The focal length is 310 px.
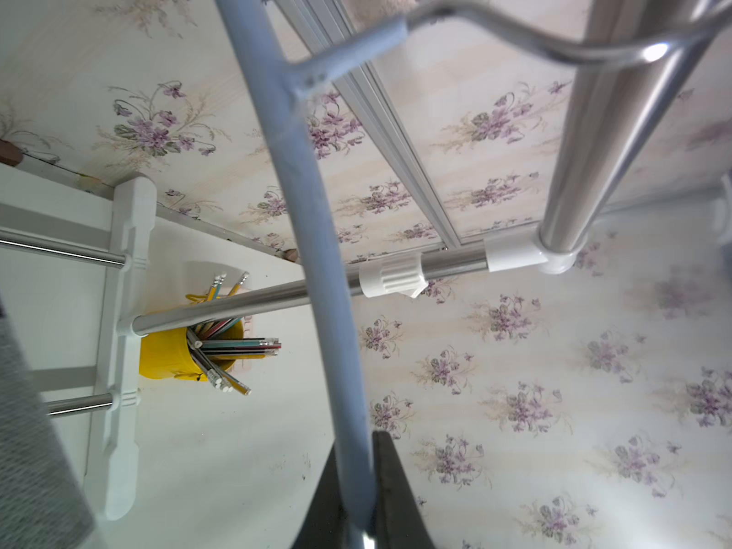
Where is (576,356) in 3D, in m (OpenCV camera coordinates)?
(0.517, 0.188, 0.758)

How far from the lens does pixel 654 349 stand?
703mm

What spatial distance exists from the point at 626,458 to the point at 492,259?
0.776 m

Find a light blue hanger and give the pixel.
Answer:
(325, 284)

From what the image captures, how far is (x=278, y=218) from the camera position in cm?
62.8

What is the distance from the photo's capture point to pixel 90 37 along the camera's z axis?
263 millimetres

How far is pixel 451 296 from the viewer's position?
0.892 metres

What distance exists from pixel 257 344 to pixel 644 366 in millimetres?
842

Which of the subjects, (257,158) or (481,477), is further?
(481,477)

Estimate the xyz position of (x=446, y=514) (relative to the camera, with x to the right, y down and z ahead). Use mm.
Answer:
(212, 589, 816)

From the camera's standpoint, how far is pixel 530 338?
31.53 inches

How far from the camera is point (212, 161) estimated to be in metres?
0.435

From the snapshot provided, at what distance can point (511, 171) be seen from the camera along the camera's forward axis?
1.859 ft

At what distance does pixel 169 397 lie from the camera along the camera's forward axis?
1.477ft

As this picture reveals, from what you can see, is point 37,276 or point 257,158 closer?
point 37,276

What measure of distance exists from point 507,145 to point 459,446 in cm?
71.2

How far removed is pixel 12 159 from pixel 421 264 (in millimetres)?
473

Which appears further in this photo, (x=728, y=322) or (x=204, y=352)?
(x=728, y=322)
